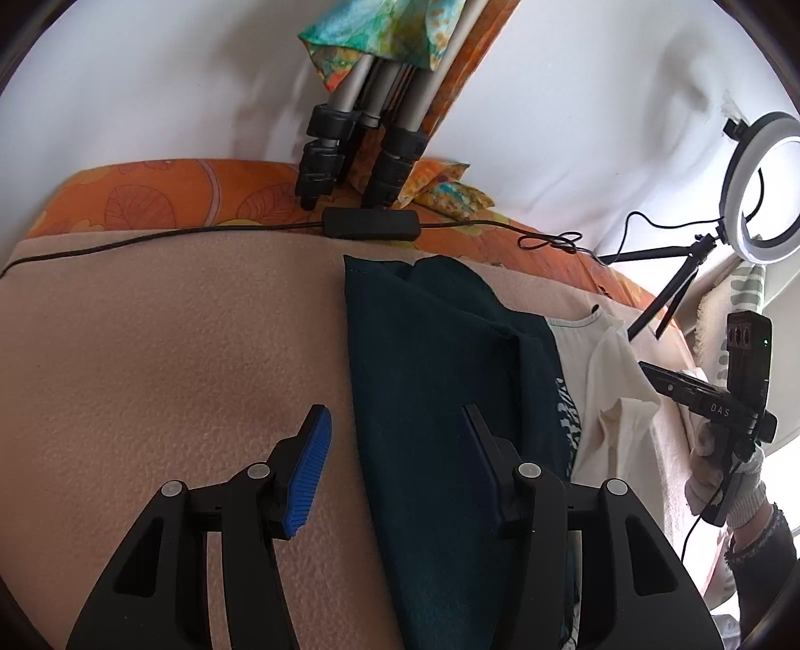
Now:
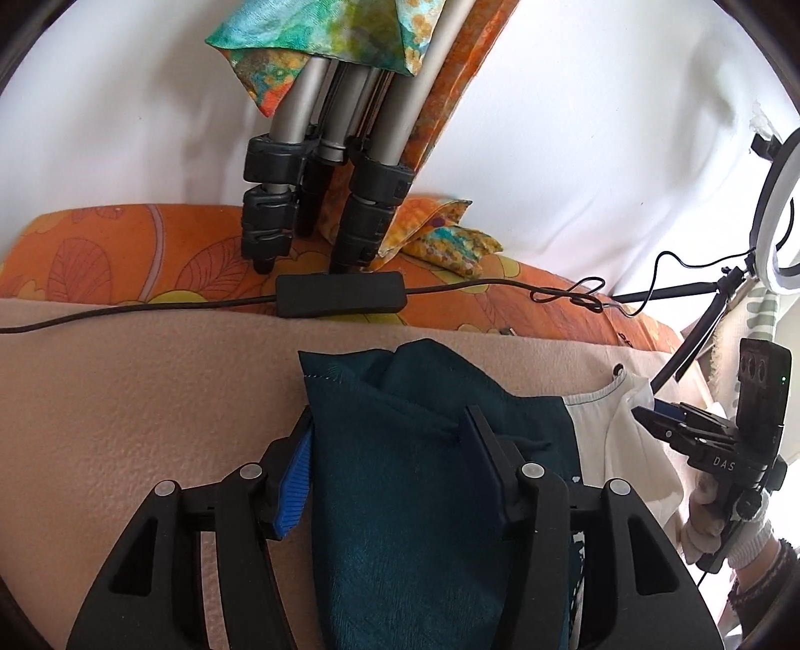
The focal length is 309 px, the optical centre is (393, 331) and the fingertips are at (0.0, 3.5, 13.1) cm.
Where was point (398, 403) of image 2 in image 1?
[419, 291]
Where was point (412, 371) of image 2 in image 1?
[428, 277]
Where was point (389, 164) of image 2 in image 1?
[412, 131]
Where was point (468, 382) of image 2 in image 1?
[469, 285]
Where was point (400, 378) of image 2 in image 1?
[419, 281]
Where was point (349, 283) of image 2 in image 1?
[378, 215]
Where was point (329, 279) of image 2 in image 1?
[363, 211]
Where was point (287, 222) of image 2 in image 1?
[335, 168]
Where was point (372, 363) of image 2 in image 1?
[397, 270]
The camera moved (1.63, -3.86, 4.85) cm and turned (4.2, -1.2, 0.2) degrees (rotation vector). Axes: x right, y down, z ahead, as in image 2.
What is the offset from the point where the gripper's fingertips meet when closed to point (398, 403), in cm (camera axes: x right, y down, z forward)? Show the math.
Same point in image 1: (419, 291)
Lens distortion: small
Without the rotation = (419, 291) rotated by (-4.2, 1.2, -0.2) degrees = (425, 314)
Disparity in y = 314 - 403 = -89 px
Pixels from centre = 314 - 331 = -17 px
Depth = (focal length * move down - pixels from centre * move ahead) / disparity = (309 * (-3.86) - (-17) * 4.85) / (-89) = (-1192.74 - (-82.45)) / (-89) = -1110.29 / (-89) = 12.5 cm
Right of the camera = (x - centre x) * depth / focal length = (398 - 393) * 12.5 / 309 = 0.2 cm
Down from the camera = (y - centre y) * depth / focal length = (403 - 331) * 12.5 / 309 = 2.9 cm
Offset = (right, down, depth) - fingertips = (0.2, 2.9, 12.5) - (0.0, 3.5, 13.1) = (0.2, -0.6, -0.6) cm
Would the fingertips close on that exact spot? yes
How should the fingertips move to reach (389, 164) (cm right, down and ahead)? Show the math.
Same point in image 1: (412, 131)
Lens distortion: too large to triangulate
Depth by eye: about 12.5 cm
Right of the camera: about -0.2 cm
Down from the camera: about -7.5 cm
Offset = (right, down, depth) - fingertips = (-0.2, -7.5, 12.5) - (0.0, 3.5, 13.1) = (-0.2, -11.0, -0.6) cm
Would the fingertips close on that exact spot? no
